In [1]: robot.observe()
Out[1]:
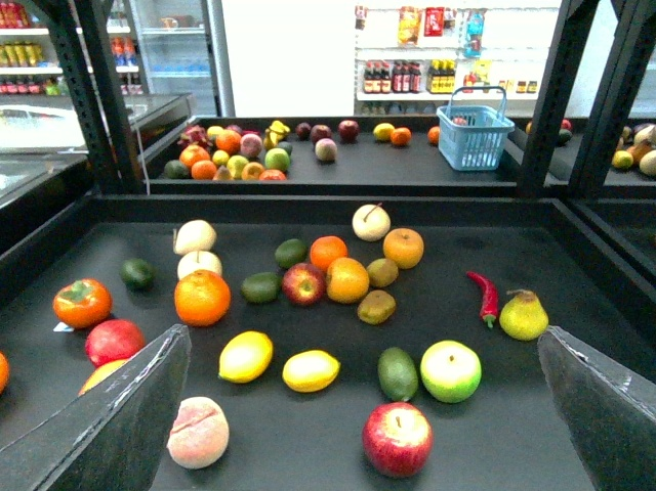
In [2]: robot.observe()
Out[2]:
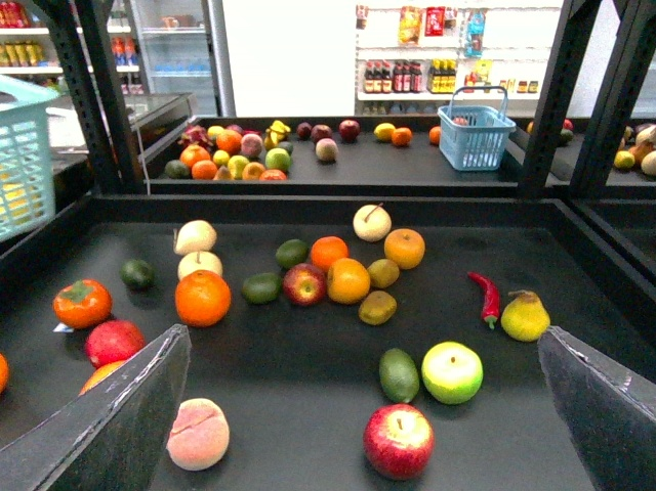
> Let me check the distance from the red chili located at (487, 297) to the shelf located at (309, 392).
I get 38.8 cm.
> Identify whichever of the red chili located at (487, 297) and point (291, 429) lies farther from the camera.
It's the red chili located at (487, 297).
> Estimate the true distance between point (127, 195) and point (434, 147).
Straight line: 126.7 cm.
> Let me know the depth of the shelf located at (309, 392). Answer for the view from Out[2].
I'd say 59.6 cm.
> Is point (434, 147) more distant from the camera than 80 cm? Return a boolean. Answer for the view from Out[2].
True
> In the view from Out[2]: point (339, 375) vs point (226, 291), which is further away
Point (226, 291), it's more distant.
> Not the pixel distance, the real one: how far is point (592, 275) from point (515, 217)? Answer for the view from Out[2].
Roughly 25.3 cm in a straight line.
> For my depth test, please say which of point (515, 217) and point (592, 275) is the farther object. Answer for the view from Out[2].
That would be point (515, 217).
